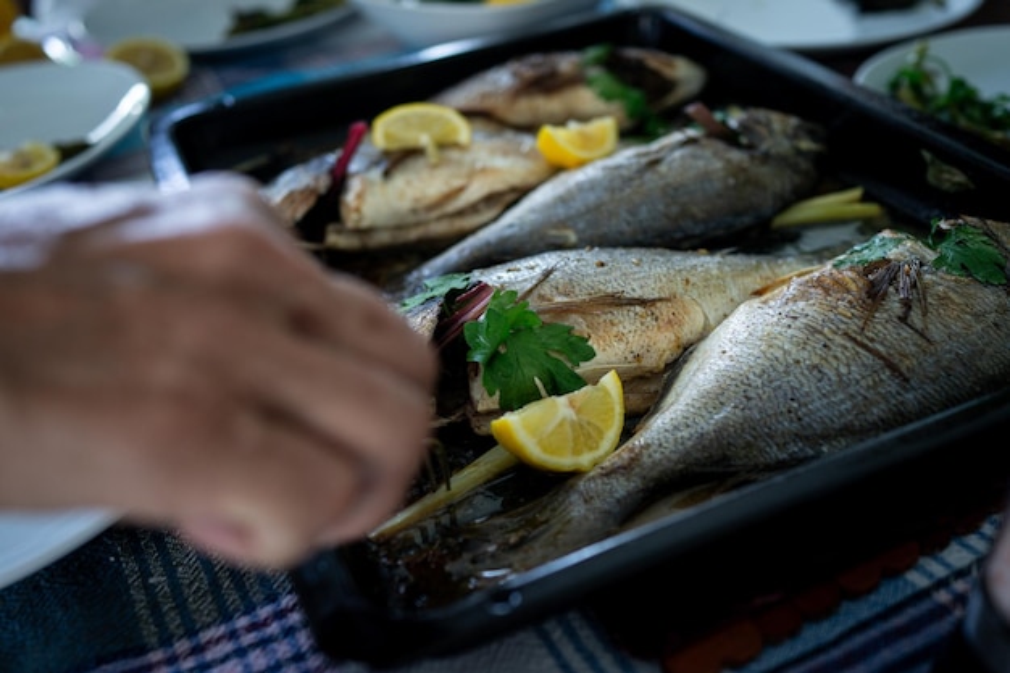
The lemon slice near [565, 428] is at a depth of 57 cm.
The green herb leaf near [525, 352] has a depth from the camera of 60 cm.
The difference in camera distance, the green stalk near [450, 493] minus pixel [275, 493], is 19 cm.
